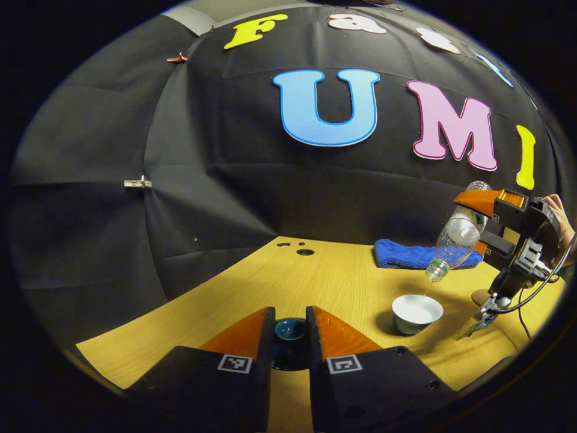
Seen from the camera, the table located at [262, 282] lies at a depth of 38.0 cm.
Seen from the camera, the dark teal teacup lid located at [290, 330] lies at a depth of 11.5 cm.
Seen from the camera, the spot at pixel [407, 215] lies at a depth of 52.8 cm.
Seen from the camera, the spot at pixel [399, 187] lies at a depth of 50.4 cm.
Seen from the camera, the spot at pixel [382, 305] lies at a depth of 28.6 cm.
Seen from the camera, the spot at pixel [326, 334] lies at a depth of 9.5 cm.
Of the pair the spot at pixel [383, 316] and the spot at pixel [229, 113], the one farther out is the spot at pixel [229, 113].
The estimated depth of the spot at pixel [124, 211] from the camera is 45.2 cm.
